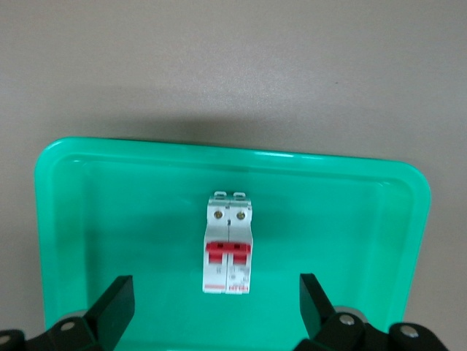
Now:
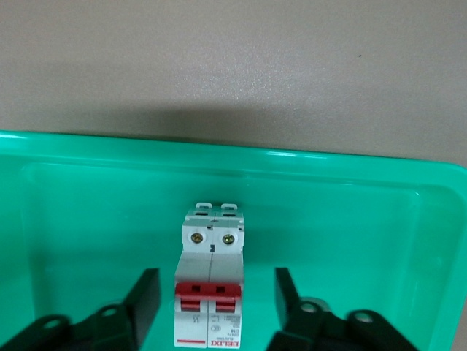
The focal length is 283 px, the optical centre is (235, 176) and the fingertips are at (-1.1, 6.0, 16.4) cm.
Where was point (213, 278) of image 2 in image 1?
[231, 240]
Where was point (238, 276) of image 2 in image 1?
[248, 239]
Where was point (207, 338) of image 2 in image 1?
[226, 284]
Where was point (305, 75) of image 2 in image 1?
[296, 97]
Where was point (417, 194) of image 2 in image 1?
[381, 186]
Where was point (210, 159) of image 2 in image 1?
[227, 158]
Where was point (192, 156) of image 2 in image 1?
[214, 156]
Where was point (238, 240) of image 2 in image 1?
[248, 216]
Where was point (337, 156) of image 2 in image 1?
[321, 156]
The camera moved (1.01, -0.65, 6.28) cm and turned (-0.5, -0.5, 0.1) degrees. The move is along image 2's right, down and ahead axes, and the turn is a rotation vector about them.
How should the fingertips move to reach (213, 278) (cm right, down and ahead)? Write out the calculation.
Match in image 1: (231, 240)
Lens distortion: small
With the camera's turn undone = (231, 240) rotated by (0.5, 0.5, -0.1) degrees = (234, 237)
Parallax in y = 237 - 278 = -41 px
Pixels from centre = 237 - 176 = 61 px
Depth = (focal length * move down - pixels from centre * move ahead) / parallax = (283 * (-0.65) - 61 * 6.28) / (-41) = (-183.95 - 383.08) / (-41) = -567.03 / (-41) = 13.8 cm
Right of the camera = (x - centre x) * depth / focal length = (213 - 235) * 13.8 / 283 = -1.1 cm
Down from the camera = (y - centre y) * depth / focal length = (278 - 176) * 13.8 / 283 = 5.0 cm
From the fingertips = (right, down, depth) - fingertips = (-1.1, 5.0, 13.8) - (-1.1, 6.0, 16.4) = (0.0, -1.0, -2.6) cm
If I closed now, would that point be between the fingertips? maybe
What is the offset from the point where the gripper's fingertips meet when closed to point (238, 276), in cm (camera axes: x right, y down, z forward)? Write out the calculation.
Match in image 1: (248, 239)
Lens distortion: small
With the camera's turn undone = (248, 239) rotated by (0.5, 0.5, -0.1) degrees = (251, 236)
Parallax in y = 236 - 276 = -40 px
Pixels from centre = 236 - 176 = 60 px
Depth = (focal length * move down - pixels from centre * move ahead) / parallax = (283 * (-0.65) - 60 * 6.28) / (-40) = (-183.95 - 376.8) / (-40) = -560.75 / (-40) = 14.0 cm
Right of the camera = (x - centre x) * depth / focal length = (238 - 235) * 14.0 / 283 = 0.1 cm
Down from the camera = (y - centre y) * depth / focal length = (276 - 176) * 14.0 / 283 = 4.9 cm
From the fingertips = (right, down, depth) - fingertips = (0.1, 4.9, 14.0) - (-1.1, 6.0, 16.4) = (1.2, -1.1, -2.4) cm
If I closed now, would that point be between the fingertips? maybe
